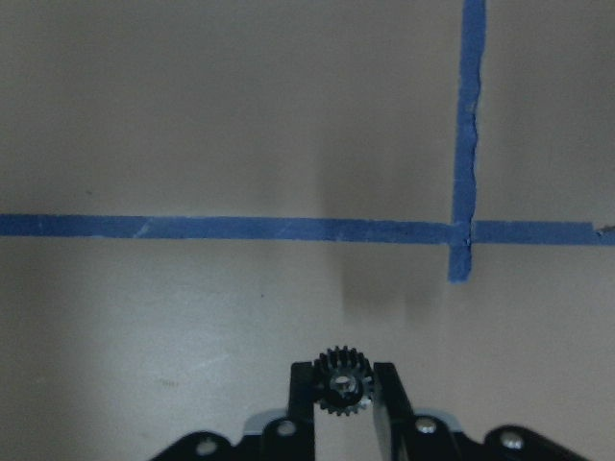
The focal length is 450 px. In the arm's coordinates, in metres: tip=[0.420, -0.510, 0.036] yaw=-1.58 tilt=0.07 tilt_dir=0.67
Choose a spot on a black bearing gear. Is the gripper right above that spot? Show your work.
Black bearing gear: at (340, 382)
Going straight down, the gripper lands at: (342, 391)
Gap right in the picture ~ -0.001 m
Gap up in the picture ~ 0.004 m
Picture right, in the arm's axes = (cos(yaw), sin(yaw)) = (cos(-1.58), sin(-1.58)) = (-0.009, -1.000)
Picture up, in the arm's axes = (-sin(yaw), cos(yaw)) = (1.000, -0.009)
Move = gap right * picture right + gap up * picture up = -0.001 * (-0.009, -1.000) + 0.004 * (1.000, -0.009) = (0.004, 0.001) m
Goal = tip + move = (0.420, -0.510) + (0.004, 0.001) = (0.424, -0.509) m
Length of the move = sqrt(0.004**2 + 0.001**2) = 0.004 m
Lined up (within 0.02 m)? 0.004 < 0.02, so yes
